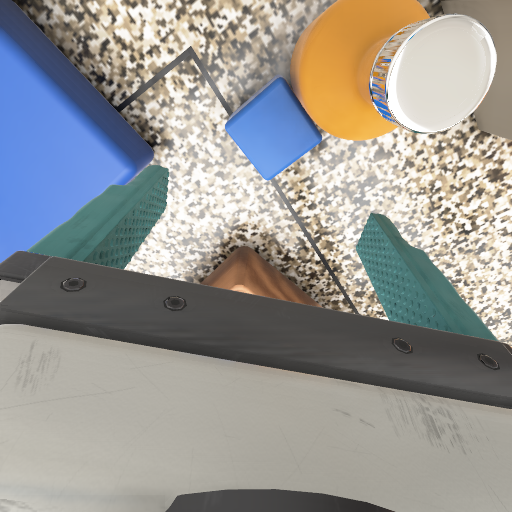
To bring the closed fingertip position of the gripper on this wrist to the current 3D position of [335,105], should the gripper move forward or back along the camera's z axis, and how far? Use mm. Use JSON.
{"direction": "back", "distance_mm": 21}

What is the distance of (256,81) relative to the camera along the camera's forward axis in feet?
0.82

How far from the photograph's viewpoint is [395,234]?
0.525 feet

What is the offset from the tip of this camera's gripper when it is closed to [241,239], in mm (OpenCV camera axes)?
(-20, 9, 136)

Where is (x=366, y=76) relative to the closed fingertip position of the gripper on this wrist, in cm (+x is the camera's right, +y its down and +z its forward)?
(3.7, -4.5, -5.5)

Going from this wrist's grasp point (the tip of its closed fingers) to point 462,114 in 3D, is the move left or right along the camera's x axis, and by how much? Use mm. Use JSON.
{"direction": "right", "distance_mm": 58}

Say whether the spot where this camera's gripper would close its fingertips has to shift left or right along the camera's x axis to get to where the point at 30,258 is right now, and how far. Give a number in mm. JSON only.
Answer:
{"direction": "left", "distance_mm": 65}

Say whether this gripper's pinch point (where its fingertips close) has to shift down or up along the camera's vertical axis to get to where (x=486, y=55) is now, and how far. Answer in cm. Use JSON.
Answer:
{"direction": "up", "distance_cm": 3.2}

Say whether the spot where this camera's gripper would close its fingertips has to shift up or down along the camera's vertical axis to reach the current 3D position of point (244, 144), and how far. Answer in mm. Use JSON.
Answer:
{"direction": "up", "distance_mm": 51}

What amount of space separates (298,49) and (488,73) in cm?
12.7

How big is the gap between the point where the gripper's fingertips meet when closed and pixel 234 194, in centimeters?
12.0

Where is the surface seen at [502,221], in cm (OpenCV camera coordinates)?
(22.6, -3.2, 30.3)

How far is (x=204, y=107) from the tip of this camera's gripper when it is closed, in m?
0.13

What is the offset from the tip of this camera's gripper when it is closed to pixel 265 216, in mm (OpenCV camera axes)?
(2, -11, 123)

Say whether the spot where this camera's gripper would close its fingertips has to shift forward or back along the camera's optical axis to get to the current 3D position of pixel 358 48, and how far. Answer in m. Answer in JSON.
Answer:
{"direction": "back", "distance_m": 0.042}

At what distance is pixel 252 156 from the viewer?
23.0 centimetres

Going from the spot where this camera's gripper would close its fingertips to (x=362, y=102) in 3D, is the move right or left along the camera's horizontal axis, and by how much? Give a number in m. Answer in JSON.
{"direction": "right", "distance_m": 0.042}

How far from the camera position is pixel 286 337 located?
0.07 m
